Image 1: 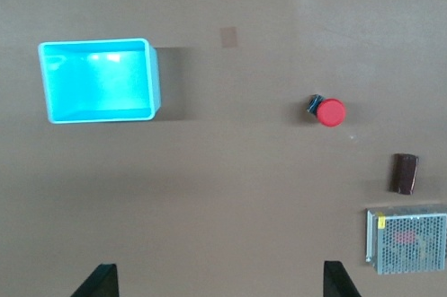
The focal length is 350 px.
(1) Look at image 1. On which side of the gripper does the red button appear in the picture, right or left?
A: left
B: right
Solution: B
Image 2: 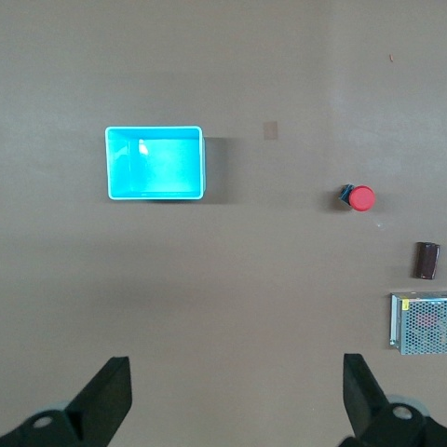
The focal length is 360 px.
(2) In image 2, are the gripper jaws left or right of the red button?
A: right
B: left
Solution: B
